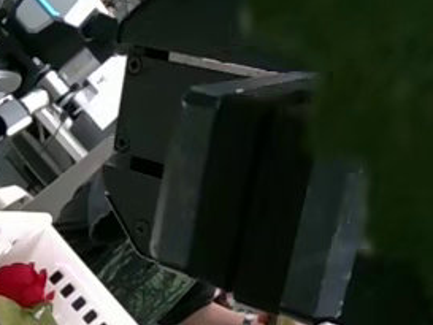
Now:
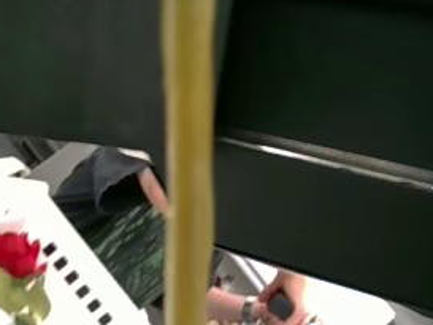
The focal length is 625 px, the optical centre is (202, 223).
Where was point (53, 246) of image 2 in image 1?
[59, 274]
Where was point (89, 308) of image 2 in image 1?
out of view
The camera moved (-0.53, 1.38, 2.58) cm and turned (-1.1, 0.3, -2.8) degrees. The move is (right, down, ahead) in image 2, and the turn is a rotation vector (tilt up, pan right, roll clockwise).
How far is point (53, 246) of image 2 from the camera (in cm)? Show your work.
In image 1: (59, 274)
Lens distortion: small
Without the rotation = (59, 274) rotated by (1.1, -0.3, 2.8) degrees = (54, 255)
Disparity in y = 255 − 246 = 9 px, too small to triangulate
Depth by eye ≈ 87.6 cm
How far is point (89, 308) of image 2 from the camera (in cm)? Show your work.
In image 1: out of view, so can't triangulate
Depth by eye ≈ 86.1 cm
